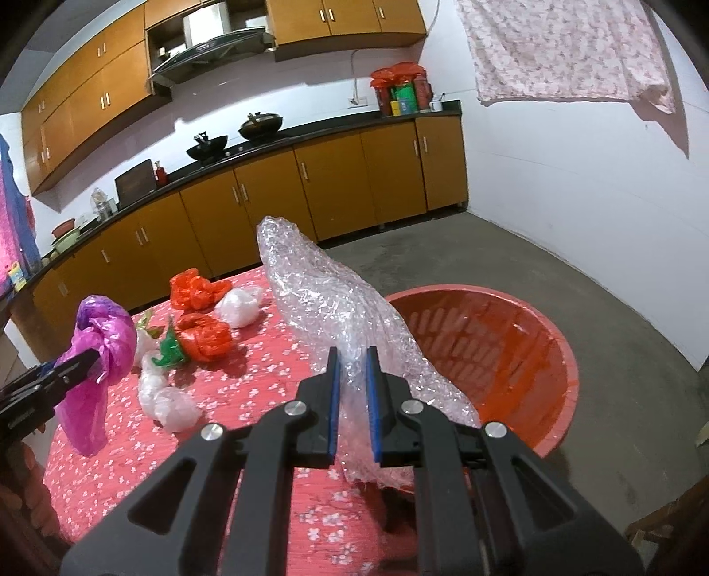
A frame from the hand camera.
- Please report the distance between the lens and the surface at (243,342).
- That's 34.9 centimetres.
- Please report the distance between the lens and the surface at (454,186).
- That's 177.7 centimetres.
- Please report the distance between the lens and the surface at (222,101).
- That's 154.7 centimetres.
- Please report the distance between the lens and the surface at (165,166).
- That's 164.6 centimetres.
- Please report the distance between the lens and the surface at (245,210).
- That's 153.1 centimetres.
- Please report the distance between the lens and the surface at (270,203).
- That's 155.1 centimetres.
